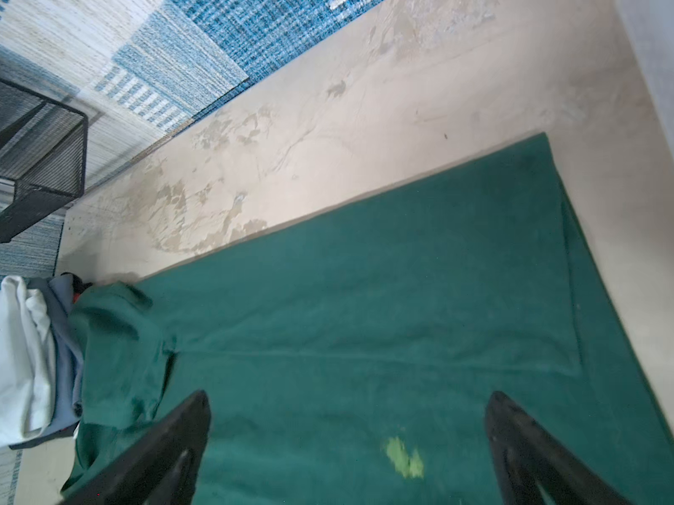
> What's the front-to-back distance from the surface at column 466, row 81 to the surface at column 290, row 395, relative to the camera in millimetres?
My estimate is 36 mm.
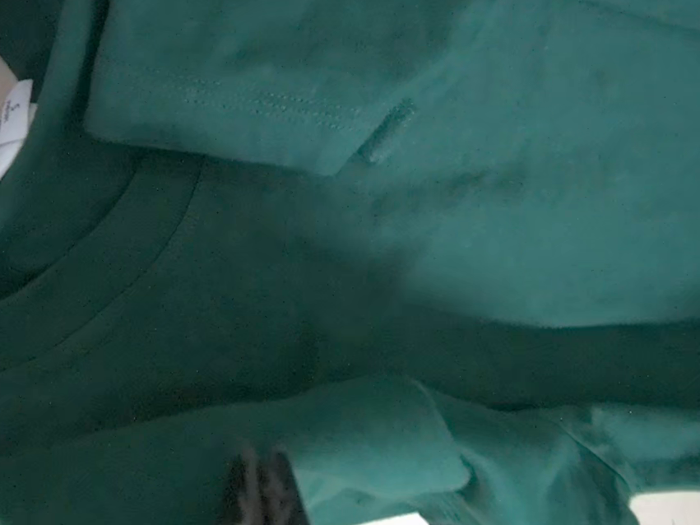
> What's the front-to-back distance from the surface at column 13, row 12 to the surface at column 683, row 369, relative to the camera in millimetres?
My estimate is 132 mm.
